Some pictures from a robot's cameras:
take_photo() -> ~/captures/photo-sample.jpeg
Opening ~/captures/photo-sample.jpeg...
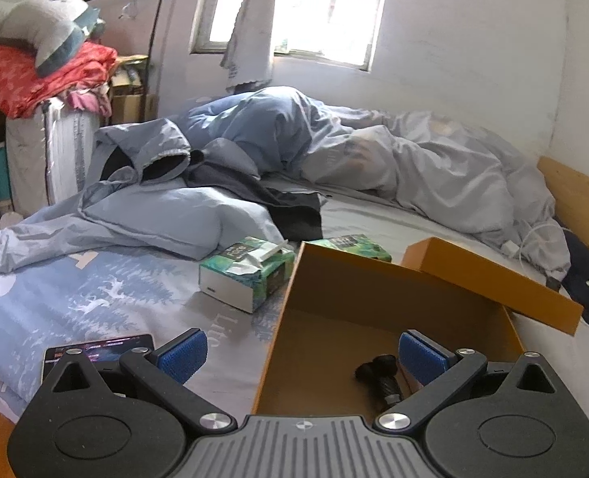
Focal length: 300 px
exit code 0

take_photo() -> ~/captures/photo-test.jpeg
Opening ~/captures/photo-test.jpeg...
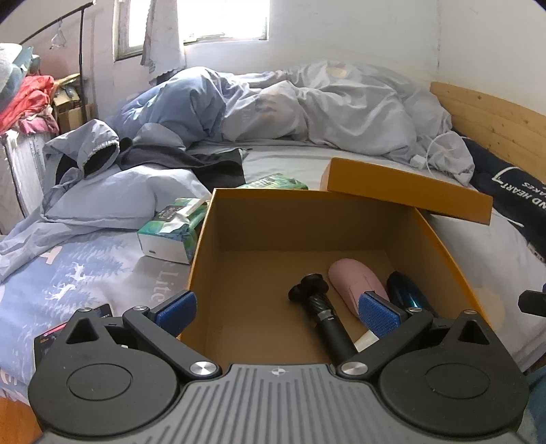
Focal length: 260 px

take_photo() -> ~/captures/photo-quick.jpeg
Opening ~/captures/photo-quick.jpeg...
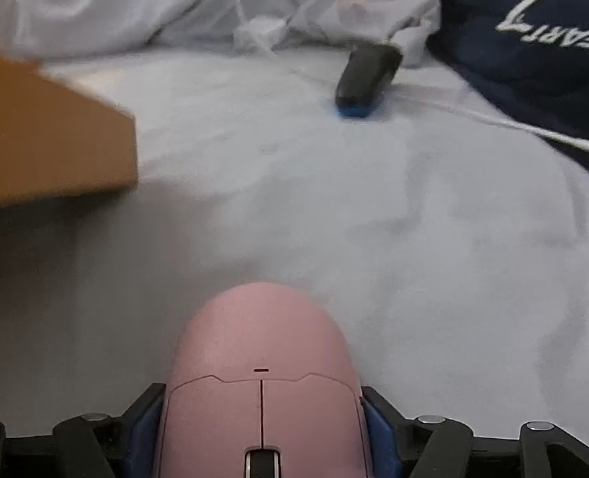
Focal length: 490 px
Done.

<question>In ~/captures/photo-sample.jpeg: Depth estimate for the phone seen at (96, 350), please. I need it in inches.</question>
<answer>Maybe 11.4 inches.</answer>
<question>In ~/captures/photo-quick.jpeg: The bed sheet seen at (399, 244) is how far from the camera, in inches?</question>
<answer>It's roughly 9.8 inches from the lens.</answer>
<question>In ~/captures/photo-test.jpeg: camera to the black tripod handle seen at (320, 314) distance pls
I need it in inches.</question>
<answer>I'd estimate 11.2 inches.</answer>
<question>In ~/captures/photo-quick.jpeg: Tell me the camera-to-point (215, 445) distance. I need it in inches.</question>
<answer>Estimated at 3.9 inches.</answer>
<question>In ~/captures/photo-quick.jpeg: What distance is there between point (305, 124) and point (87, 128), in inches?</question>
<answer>It comes to 8.2 inches.</answer>
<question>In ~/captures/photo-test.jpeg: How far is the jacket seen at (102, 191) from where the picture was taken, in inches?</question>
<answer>Its depth is about 17.4 inches.</answer>
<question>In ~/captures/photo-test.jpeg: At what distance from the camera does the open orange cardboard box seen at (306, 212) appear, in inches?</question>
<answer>Looks like 14.2 inches.</answer>
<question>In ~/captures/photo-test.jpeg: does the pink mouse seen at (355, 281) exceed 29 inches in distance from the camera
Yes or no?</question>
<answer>No</answer>
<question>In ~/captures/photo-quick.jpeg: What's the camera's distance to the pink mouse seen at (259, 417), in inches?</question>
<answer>4.1 inches from the camera.</answer>
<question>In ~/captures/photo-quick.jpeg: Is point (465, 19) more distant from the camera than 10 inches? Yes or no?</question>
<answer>Yes</answer>
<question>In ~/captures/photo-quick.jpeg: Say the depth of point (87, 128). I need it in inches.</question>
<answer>8.4 inches.</answer>
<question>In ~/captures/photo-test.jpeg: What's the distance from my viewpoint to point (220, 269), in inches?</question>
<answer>I'd say 14.2 inches.</answer>
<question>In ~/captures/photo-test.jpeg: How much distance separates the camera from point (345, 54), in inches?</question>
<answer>Roughly 45.1 inches from the viewpoint.</answer>
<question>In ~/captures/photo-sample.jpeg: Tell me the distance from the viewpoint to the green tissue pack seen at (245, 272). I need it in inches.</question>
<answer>I'd say 15.7 inches.</answer>
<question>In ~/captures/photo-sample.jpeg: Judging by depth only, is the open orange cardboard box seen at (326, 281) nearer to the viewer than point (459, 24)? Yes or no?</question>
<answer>Yes</answer>
